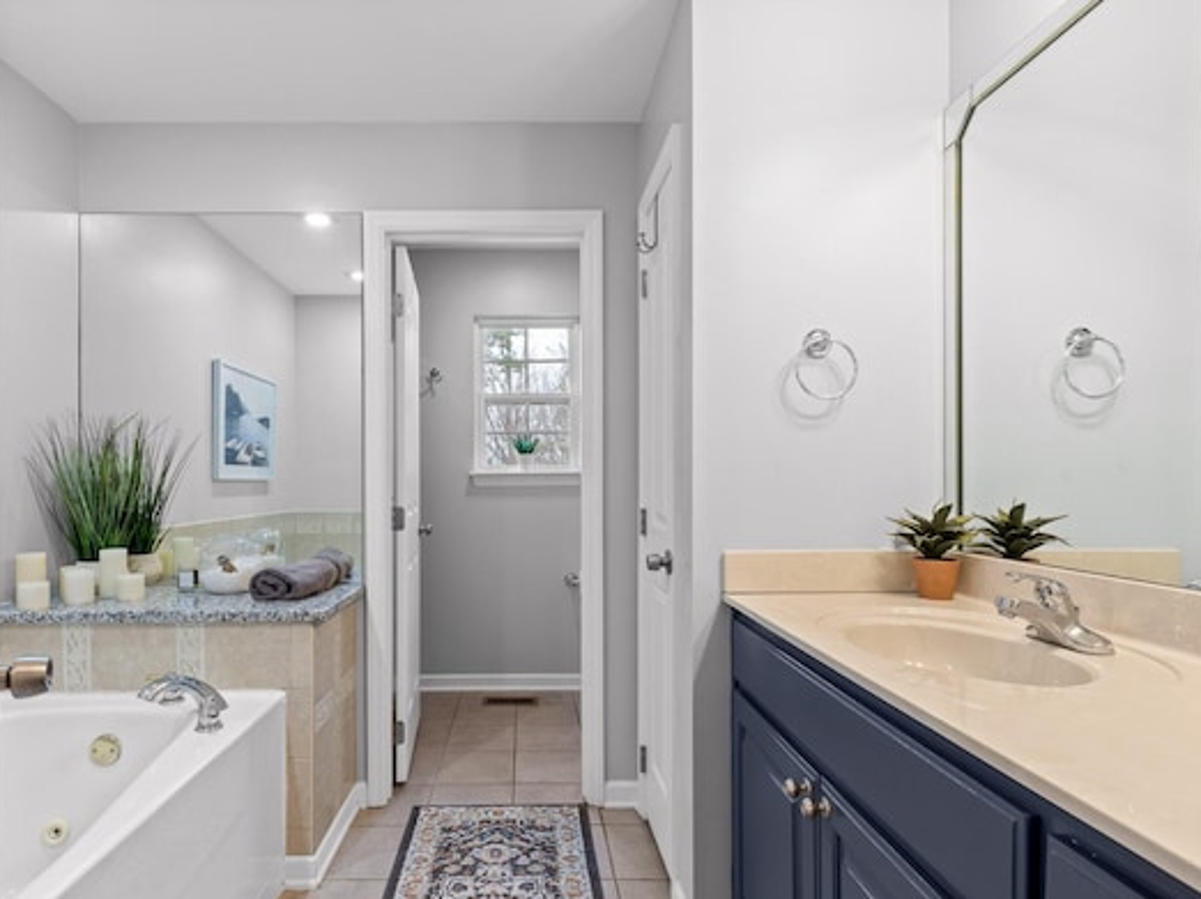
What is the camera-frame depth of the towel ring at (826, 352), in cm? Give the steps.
Edges: (825, 329), (826, 403)
Real span parallel to the image plane ≈ 17.7 cm
Span in the image = √((826 - 825)² + (403 - 329)²) = 74 px
Focal length ≈ 780 px
Distance = focal length × real span / span in the image = 780 × 17.7 / 74 = 186.6 cm
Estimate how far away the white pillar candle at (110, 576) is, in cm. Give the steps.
Edges: (112, 547), (113, 598)
Real span parallel to the image plane ≈ 16.3 cm
Span in the image = √((113 - 112)² + (598 - 547)²) = 51 px
Distance = focal length × real span / span in the image = 780 × 16.3 / 51 = 249.3 cm
